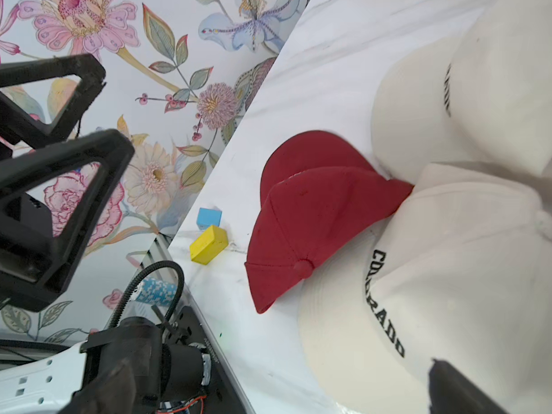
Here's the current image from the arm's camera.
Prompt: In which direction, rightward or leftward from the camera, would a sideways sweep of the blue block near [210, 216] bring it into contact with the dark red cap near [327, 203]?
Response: Rightward

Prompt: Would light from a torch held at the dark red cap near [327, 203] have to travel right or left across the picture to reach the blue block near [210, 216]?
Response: Left

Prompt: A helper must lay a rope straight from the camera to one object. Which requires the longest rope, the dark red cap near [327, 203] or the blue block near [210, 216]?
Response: The blue block

